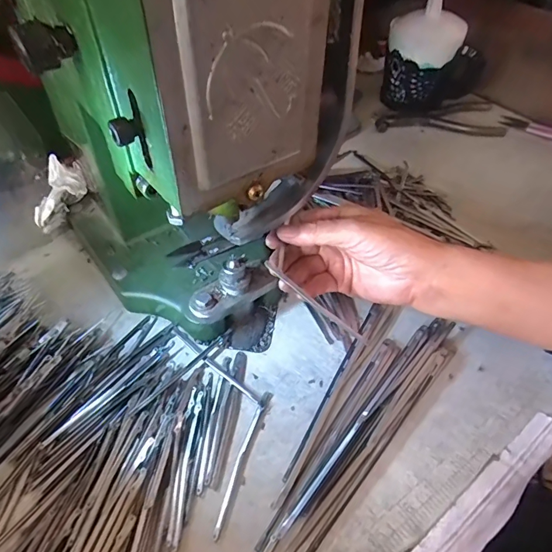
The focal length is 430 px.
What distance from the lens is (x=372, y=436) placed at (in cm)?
29.2

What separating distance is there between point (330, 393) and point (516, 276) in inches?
6.17

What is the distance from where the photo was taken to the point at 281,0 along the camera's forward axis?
0.178 meters

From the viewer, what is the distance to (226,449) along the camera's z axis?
292mm

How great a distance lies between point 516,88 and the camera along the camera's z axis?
600 millimetres

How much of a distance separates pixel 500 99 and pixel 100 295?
0.605 meters

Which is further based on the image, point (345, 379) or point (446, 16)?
point (446, 16)

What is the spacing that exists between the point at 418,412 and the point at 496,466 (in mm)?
56

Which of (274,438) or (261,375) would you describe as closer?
(274,438)

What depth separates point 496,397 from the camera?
0.318 metres

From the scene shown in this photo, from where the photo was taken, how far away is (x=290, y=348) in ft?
1.129

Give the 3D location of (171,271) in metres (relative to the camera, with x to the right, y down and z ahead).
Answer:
(-0.089, -0.004, 0.366)

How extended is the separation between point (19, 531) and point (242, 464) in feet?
0.444

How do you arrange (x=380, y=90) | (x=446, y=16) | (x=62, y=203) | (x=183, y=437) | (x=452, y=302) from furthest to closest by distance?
(x=380, y=90)
(x=446, y=16)
(x=62, y=203)
(x=452, y=302)
(x=183, y=437)

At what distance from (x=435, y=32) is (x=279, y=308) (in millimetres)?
406

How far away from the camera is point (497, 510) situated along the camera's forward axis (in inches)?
10.51

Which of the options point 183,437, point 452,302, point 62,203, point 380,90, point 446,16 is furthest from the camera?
point 380,90

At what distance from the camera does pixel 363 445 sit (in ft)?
0.946

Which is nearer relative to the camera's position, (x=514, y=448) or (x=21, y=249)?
(x=514, y=448)

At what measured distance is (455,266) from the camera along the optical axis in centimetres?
30.7

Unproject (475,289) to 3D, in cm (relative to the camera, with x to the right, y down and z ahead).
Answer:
(14.3, 0.9, 31.2)

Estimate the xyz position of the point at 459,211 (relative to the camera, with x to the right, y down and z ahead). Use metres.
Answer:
(0.192, -0.067, 0.454)

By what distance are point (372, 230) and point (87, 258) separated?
0.879 feet
